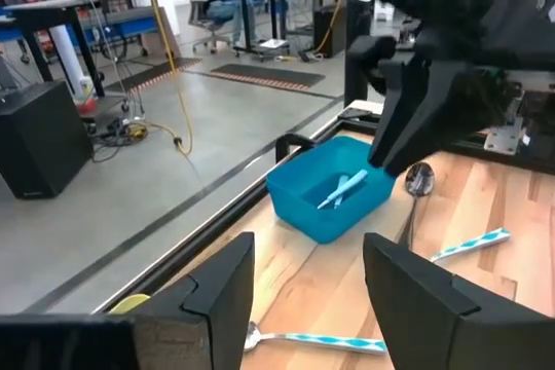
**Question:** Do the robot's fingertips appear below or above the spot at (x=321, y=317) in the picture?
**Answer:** above

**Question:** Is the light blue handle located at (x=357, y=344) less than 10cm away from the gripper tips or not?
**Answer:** no

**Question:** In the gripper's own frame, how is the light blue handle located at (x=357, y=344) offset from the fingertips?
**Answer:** right by 6.7cm, then down by 20.5cm, then forward by 16.2cm

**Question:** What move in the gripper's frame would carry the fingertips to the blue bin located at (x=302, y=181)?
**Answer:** right by 2.6cm, then down by 12.0cm, then forward by 41.8cm

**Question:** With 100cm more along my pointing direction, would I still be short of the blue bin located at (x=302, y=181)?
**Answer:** no

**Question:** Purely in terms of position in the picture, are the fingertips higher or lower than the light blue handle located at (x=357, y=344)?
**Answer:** higher

